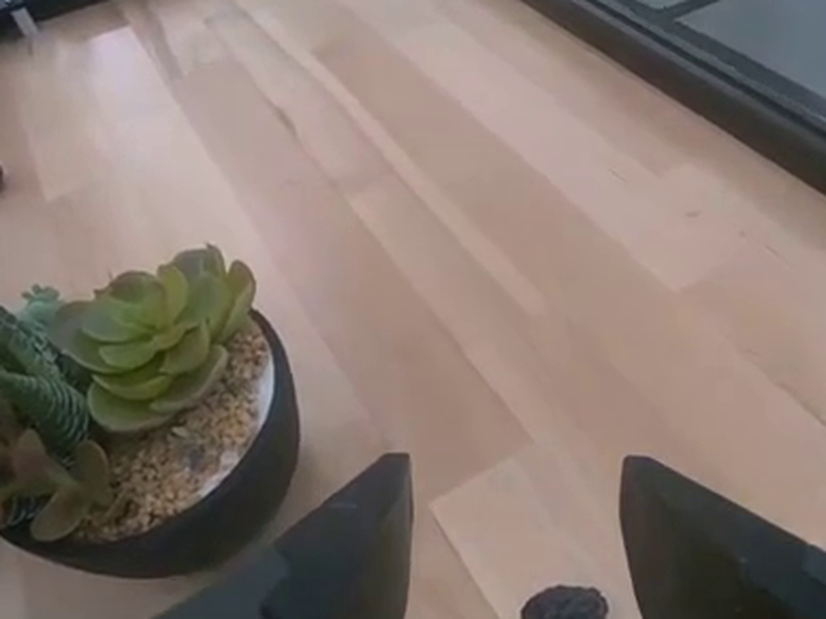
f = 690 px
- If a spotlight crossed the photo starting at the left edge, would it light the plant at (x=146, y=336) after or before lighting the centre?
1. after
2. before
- 2
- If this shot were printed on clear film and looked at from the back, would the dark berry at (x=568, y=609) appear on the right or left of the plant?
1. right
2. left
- 2
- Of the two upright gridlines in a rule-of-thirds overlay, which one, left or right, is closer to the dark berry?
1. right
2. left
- 1
